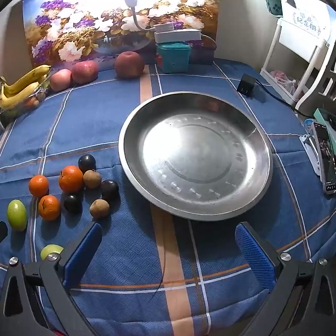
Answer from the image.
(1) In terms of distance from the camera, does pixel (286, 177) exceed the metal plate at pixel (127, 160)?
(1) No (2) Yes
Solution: (2)
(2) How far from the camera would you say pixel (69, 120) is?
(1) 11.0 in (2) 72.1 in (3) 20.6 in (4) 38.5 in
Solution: (1)
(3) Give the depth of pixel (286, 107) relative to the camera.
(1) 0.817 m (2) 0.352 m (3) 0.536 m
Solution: (2)
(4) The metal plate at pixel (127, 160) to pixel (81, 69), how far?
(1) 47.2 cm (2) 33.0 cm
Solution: (2)
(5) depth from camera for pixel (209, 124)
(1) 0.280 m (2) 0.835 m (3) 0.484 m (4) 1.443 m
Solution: (1)
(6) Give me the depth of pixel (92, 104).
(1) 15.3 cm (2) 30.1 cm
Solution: (2)
